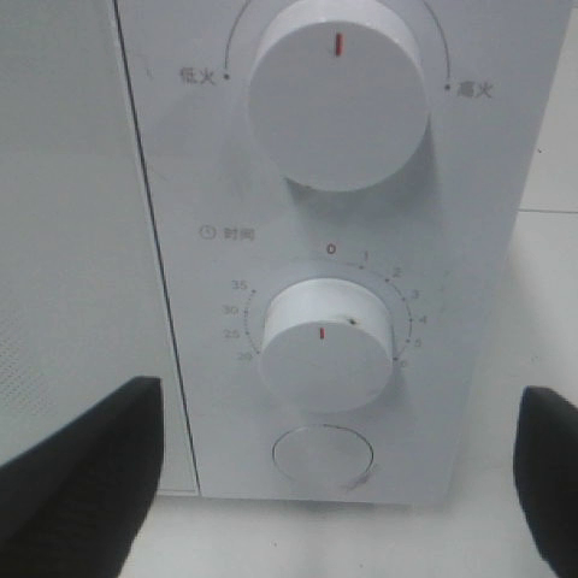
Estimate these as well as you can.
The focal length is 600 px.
Input: Depth to the power knob near (x=337, y=90), please. I need it in cm. A rough figure will do. Return JSON.
Output: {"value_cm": 12}
Input: I wonder which is closer to the gripper fingertips, the round button or the timer knob near (x=325, y=342). Return JSON.
Output: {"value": "timer knob"}
Input: Check whether the end effector's approach axis comes within 3 cm of the power knob near (x=337, y=90). Return JSON.
Output: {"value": false}
